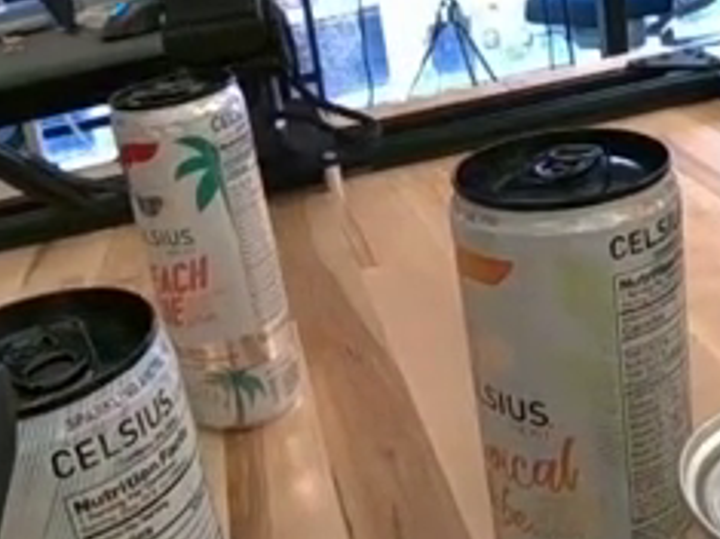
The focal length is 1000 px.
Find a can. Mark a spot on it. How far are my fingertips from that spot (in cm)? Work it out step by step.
Where the fingertips would meet: pixel (403, 404), depth ≈ 10.9 cm
Can: pixel (565, 203), depth ≈ 23.1 cm
Ahead = object depth − fingertip depth = 23.1 − 10.9 = 12.2 cm
Right of the fingertips ≈ 4.9 cm
Down from the fingertips ≈ -2.6 cm
Total distance = √(ahead² + right² + down²) = √(12.2² + 4.9² + (-2.6)²) = 13.4 cm
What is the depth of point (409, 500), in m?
0.388
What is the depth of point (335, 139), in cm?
78.5
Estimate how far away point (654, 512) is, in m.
0.257
